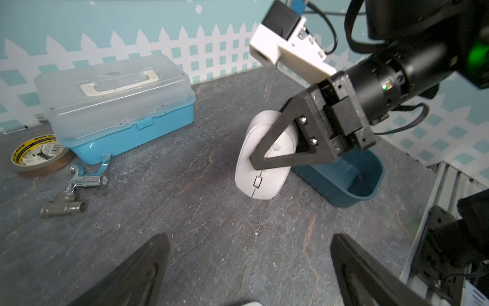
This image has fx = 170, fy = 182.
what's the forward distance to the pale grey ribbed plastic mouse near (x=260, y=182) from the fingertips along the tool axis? ~94 millimeters
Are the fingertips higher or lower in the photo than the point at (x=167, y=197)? lower
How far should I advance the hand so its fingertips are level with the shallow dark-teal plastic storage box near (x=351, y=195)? ~186 millimeters
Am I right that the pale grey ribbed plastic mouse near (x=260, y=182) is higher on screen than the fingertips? yes
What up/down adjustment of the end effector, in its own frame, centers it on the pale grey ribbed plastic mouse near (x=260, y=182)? 32 millimeters down
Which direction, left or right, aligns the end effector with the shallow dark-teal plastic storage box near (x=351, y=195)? right
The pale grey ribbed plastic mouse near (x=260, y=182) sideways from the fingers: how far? 16 millimeters to the right
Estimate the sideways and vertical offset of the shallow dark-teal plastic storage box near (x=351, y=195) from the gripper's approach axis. 197 millimeters to the right, 132 millimeters down
